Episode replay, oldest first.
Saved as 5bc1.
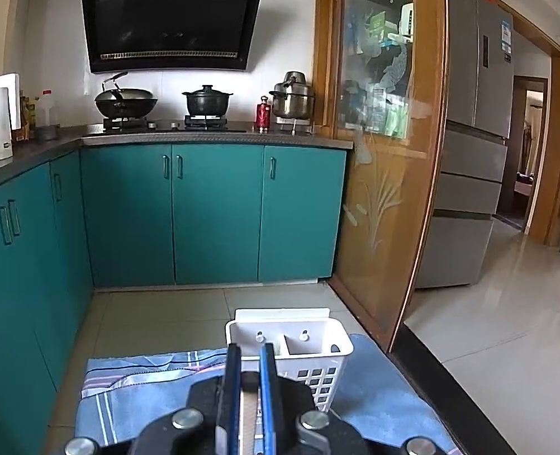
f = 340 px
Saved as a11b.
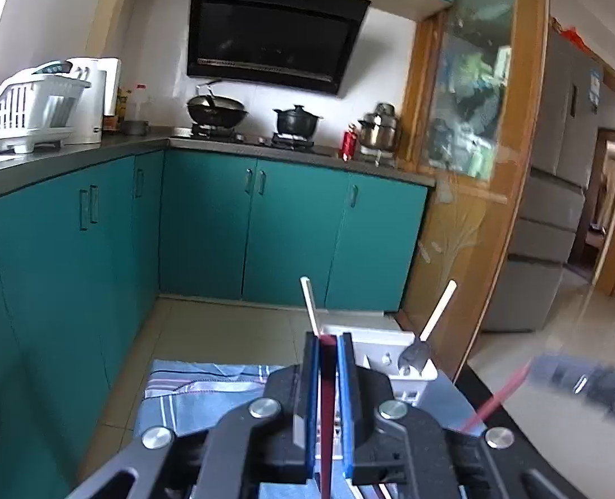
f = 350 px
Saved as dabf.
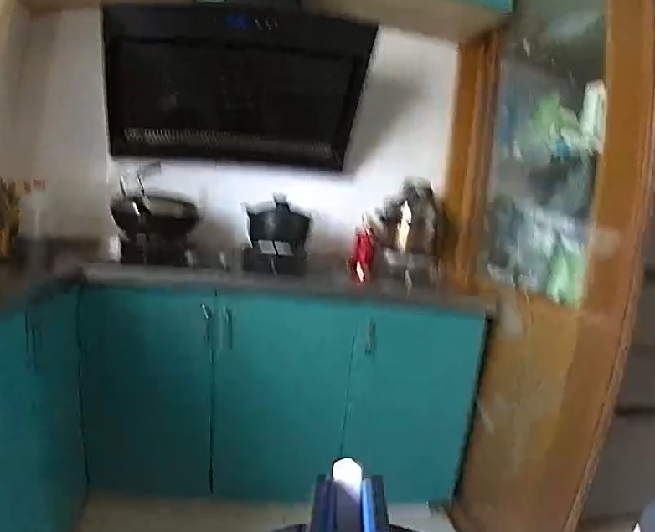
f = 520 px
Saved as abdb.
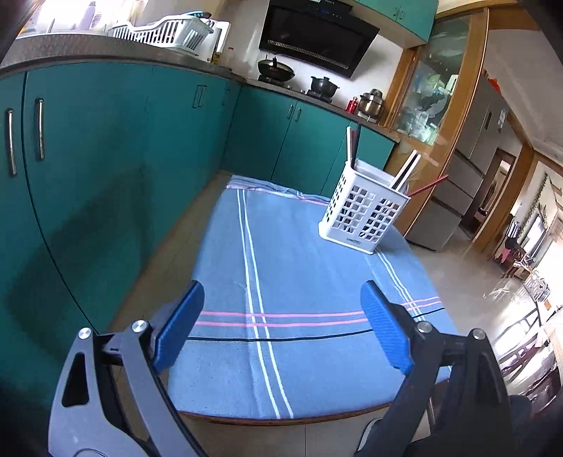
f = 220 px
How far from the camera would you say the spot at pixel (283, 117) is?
1.42 m

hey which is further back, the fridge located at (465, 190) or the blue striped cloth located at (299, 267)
the fridge

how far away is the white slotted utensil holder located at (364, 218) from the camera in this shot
0.41 m

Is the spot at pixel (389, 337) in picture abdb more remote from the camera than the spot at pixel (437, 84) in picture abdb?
no

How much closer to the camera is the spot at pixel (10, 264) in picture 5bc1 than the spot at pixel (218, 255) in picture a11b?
0.92 m

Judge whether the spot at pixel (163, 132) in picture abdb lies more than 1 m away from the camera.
no

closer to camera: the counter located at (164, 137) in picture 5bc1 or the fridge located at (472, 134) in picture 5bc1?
the counter

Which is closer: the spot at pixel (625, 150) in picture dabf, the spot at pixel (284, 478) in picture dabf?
the spot at pixel (625, 150) in picture dabf

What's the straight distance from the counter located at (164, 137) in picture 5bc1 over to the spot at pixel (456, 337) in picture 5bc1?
1.66 m

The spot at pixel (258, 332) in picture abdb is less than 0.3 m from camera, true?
yes

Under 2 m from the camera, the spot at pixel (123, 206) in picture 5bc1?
yes

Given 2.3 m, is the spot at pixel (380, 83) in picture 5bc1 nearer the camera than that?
yes

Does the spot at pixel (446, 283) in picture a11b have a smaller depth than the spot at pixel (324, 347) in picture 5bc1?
no

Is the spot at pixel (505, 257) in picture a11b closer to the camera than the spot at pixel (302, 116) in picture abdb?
yes

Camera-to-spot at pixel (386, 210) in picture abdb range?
0.40 m

